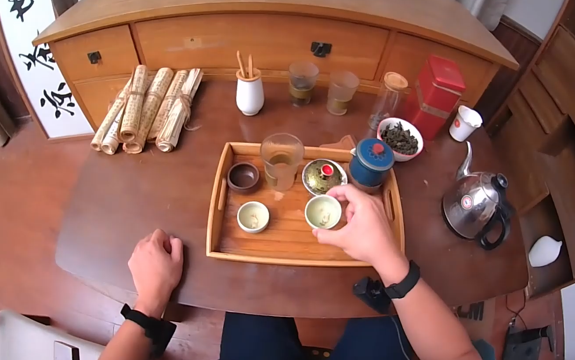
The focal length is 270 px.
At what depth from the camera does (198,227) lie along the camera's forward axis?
0.485 metres

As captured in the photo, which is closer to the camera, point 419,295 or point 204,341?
point 419,295

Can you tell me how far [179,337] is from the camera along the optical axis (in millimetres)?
881

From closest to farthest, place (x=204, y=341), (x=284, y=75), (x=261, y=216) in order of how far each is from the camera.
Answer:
(x=261, y=216) < (x=284, y=75) < (x=204, y=341)

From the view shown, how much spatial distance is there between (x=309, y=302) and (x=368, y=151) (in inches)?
11.27

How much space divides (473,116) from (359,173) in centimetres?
43.4

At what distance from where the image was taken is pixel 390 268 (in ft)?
1.138

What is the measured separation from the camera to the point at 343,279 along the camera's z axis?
0.461 m

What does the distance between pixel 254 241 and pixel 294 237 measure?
7.4cm

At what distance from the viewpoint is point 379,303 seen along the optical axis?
1.215 feet

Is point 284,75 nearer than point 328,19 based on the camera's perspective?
No

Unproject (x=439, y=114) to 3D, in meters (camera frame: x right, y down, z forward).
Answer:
(0.378, -0.166, 0.590)

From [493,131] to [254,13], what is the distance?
1.658 m

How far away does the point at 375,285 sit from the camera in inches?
14.55

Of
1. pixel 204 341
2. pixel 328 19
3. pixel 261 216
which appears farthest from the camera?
pixel 204 341

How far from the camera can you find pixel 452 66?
54.1cm

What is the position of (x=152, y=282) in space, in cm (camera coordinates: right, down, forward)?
(-22.3, 16.6, 38.1)

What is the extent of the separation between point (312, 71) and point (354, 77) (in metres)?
0.104

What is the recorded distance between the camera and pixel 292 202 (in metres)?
0.529

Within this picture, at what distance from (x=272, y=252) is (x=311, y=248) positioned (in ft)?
0.231

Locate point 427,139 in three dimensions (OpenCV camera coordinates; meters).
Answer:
(0.378, -0.111, 0.657)

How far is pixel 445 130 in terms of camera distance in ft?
2.243

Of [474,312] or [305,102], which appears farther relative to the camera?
[474,312]
